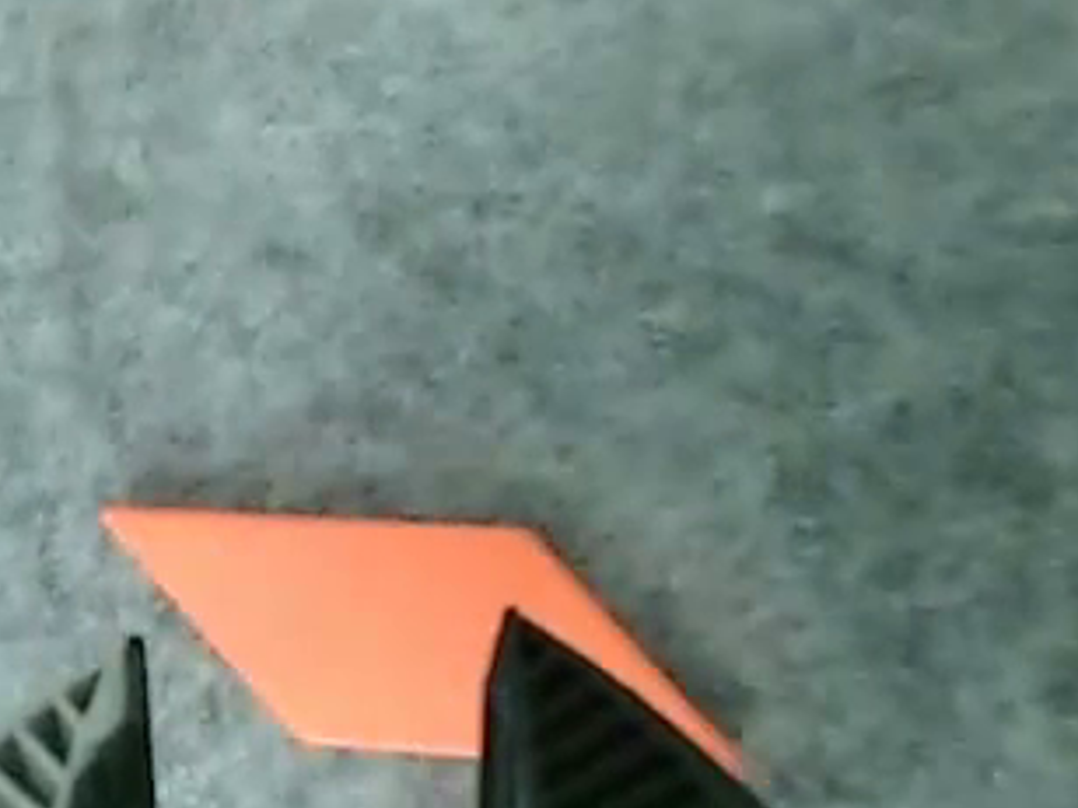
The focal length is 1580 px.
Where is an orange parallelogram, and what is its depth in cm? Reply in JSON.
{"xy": [358, 627], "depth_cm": 17.3}
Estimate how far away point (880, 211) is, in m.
0.174
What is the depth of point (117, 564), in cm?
18.8
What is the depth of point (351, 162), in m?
0.182
